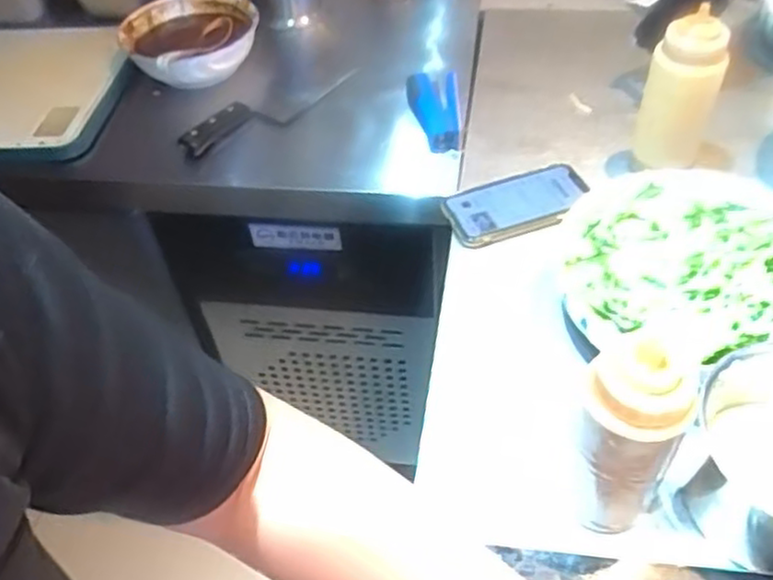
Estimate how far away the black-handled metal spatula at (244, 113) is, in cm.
89.2
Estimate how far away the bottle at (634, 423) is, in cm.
46.7
